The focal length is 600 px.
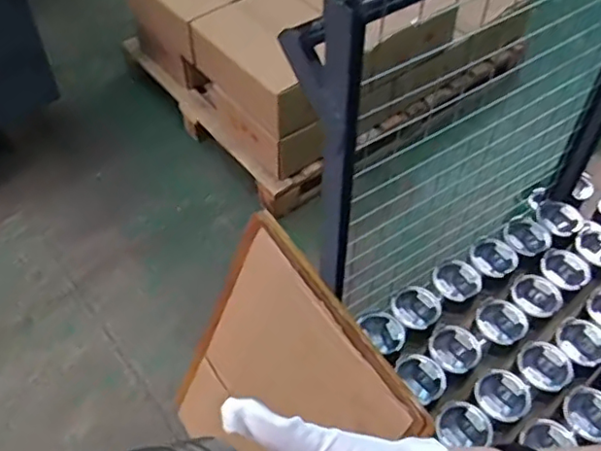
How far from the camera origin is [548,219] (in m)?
1.404

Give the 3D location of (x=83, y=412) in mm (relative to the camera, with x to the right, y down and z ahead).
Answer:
(-561, 484, 1521)

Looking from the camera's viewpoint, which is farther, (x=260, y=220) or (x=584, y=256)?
(x=584, y=256)

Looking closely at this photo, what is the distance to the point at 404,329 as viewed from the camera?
1.231m

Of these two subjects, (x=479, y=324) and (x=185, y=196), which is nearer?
(x=479, y=324)

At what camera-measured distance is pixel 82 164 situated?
208.4cm

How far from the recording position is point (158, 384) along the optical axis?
5.045ft

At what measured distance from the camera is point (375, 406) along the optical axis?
1017 millimetres

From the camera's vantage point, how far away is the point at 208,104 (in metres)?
2.036

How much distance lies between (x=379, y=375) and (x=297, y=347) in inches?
8.14

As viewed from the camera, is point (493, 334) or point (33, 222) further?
point (33, 222)

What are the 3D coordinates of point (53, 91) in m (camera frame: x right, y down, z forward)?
(-0.860, -0.466, 2.044)

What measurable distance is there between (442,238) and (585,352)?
1.162ft

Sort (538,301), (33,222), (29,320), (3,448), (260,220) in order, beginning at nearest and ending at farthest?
(260,220) < (538,301) < (3,448) < (29,320) < (33,222)

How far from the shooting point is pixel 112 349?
5.398 feet

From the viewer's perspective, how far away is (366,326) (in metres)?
1.237

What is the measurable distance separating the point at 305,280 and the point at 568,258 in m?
0.640

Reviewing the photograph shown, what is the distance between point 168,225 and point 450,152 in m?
1.224

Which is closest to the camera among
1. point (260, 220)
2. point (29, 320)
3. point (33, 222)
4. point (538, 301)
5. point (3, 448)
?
point (260, 220)

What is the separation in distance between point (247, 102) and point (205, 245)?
508mm

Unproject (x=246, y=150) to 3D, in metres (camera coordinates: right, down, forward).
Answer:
(-0.176, -0.243, 1.915)

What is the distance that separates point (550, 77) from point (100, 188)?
153.8cm

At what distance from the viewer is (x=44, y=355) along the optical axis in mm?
1594
